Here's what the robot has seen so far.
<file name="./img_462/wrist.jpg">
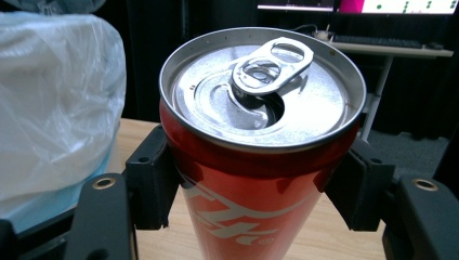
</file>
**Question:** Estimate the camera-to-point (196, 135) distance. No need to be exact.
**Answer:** 0.06 m

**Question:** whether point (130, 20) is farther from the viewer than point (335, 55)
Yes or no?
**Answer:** Yes

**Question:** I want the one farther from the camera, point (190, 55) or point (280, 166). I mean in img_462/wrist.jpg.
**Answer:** Point (190, 55)

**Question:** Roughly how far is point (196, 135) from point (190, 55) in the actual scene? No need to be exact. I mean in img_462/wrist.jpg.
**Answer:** 0.04 m

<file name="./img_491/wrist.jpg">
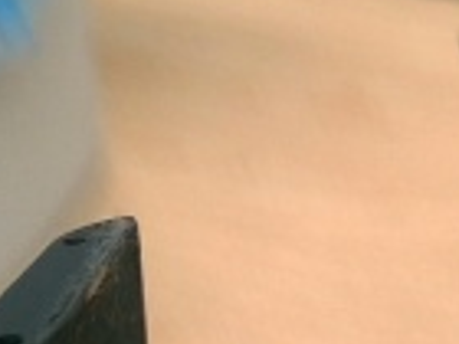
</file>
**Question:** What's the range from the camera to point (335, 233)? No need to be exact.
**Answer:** 0.27 m

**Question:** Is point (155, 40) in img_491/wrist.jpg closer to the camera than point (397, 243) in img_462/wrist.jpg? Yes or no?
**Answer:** No

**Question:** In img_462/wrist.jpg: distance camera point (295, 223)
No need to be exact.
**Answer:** 0.09 m

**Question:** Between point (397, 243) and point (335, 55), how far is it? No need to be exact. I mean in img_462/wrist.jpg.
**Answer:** 0.06 m

